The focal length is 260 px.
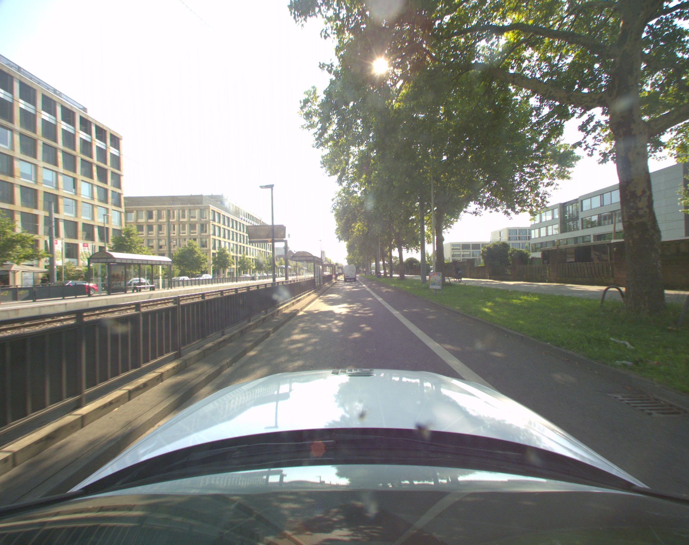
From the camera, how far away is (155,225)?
66140 millimetres

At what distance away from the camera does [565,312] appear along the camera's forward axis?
283 inches

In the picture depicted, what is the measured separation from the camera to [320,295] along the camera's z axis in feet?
58.4

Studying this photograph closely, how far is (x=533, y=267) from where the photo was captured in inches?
853

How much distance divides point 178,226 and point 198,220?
5.63 m

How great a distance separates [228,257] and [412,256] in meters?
44.8

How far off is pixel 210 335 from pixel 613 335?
7.88 meters

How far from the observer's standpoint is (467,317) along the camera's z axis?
7.72 meters

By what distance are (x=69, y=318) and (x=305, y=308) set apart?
908cm

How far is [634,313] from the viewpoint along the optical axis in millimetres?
5991

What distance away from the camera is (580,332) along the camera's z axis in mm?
5415

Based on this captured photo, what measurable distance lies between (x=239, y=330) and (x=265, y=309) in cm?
229

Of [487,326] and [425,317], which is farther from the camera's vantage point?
[425,317]

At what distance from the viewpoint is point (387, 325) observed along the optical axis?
7.13 metres

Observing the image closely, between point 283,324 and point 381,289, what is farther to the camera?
point 381,289

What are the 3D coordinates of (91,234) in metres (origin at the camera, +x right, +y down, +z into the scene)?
(-46.82, -6.49, 46.74)

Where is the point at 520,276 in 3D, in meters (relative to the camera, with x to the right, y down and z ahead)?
(15.49, 0.51, 23.30)

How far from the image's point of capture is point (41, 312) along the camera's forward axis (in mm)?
11185

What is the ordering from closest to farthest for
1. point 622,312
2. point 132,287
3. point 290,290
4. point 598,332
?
point 598,332 → point 622,312 → point 290,290 → point 132,287

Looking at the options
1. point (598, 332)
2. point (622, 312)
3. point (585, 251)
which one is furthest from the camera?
point (585, 251)

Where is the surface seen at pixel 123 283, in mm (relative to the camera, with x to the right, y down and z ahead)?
(-17570, 991, 20038)

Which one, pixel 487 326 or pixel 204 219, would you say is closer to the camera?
pixel 487 326

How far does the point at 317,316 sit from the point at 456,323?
14.9 feet
